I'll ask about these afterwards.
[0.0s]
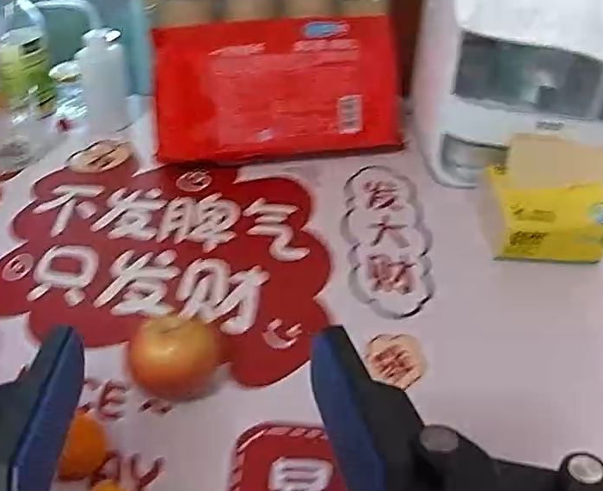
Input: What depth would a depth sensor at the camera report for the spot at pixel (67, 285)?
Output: 436 millimetres
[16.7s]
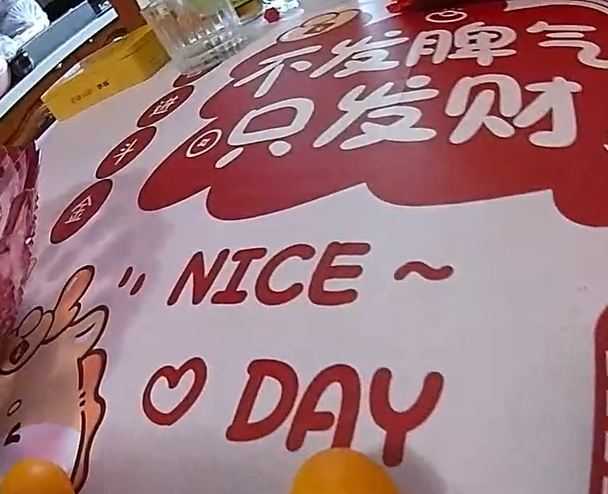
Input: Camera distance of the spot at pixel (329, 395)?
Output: 152 millimetres
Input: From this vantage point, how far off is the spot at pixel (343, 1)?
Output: 474 millimetres
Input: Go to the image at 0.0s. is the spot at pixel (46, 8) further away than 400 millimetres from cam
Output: yes
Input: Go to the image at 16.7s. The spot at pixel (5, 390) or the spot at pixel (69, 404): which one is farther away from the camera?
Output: the spot at pixel (5, 390)
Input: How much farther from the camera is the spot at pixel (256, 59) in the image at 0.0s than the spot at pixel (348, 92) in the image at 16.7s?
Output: 225 millimetres
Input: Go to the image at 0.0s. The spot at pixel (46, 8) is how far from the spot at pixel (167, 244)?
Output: 406 millimetres
